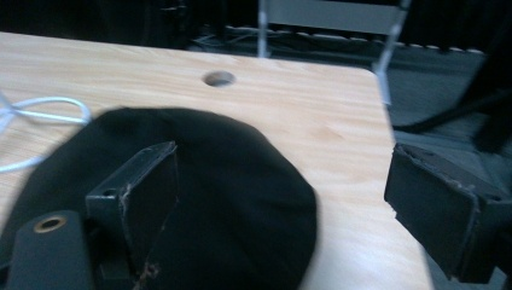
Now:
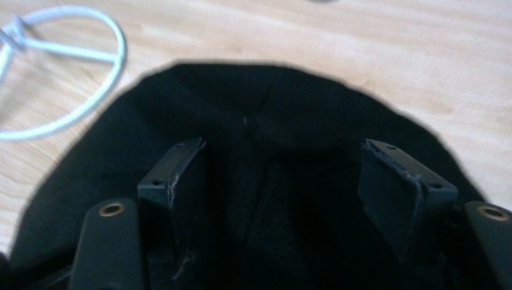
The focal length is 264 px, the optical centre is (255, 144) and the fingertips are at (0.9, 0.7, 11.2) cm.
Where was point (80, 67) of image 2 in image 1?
[54, 129]
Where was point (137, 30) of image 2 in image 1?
[98, 107]
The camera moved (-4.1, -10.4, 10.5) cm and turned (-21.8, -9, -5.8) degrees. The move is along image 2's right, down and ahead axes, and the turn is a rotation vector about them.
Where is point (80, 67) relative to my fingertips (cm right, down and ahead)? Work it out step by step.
Same point in image 1: (54, 129)
Lens distortion: small
Corrected for the turn = (54, 129) rotated by (21.8, 9, 5.8) degrees = (103, 9)
Disparity in y = 9 - 67 = -58 px
Pixels from centre = 9 - 144 = -135 px
Depth = (focal length × move down - pixels from centre × move ahead) / disparity = (264 × (-10.4) - (-135) × 10.5) / (-58) = (-2745.6 - (-1417.5)) / (-58) = -1328.1 / (-58) = 22.9 cm
Right of the camera ≈ -15.4 cm
Down from the camera ≈ -6.8 cm
Offset = (right, down, depth) - fingertips = (-15.4, -6.8, 22.9) - (0.9, 0.7, 11.2) = (-16.3, -7.5, 11.7) cm
Between the fingers? no
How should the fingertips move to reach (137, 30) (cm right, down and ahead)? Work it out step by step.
Same point in image 1: (98, 107)
Lens distortion: small
Corrected for the turn = (98, 107) rotated by (21.8, 9, 5.8) degrees = (142, -15)
Disparity in y = -15 - 30 = -45 px
Pixels from centre = -15 - 144 = -159 px
Depth = (focal length × move down - pixels from centre × move ahead) / disparity = (264 × (-10.4) - (-159) × 10.5) / (-45) = (-2745.6 - (-1669.5)) / (-45) = -1076.1 / (-45) = 23.9 cm
Right of the camera ≈ -10.9 cm
Down from the camera ≈ -10.5 cm
Offset = (right, down, depth) - fingertips = (-10.9, -10.5, 23.9) - (0.9, 0.7, 11.2) = (-11.8, -11.2, 12.7) cm
Between the fingers? no
